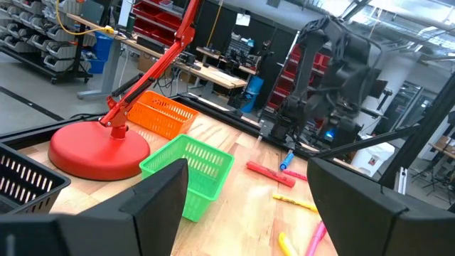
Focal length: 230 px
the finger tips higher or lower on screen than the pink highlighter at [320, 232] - Higher
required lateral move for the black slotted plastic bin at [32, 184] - Left
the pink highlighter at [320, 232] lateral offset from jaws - Right by 15.3 centimetres
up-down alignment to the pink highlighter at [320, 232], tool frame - Down by 25.8 centimetres
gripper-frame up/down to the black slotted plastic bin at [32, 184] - Down by 8.5 centimetres
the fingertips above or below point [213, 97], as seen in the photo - Below
